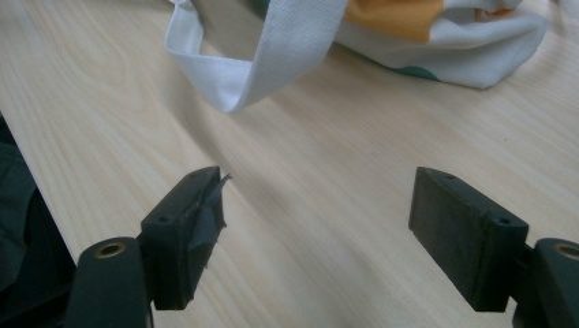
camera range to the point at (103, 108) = 18 centimetres
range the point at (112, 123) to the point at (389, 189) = 16 centimetres
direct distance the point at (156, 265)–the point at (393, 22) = 14 centimetres
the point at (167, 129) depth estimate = 17 centimetres
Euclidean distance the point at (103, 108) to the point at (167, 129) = 4 centimetres
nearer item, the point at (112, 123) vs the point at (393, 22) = the point at (393, 22)
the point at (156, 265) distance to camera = 7 centimetres
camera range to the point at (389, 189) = 15 centimetres
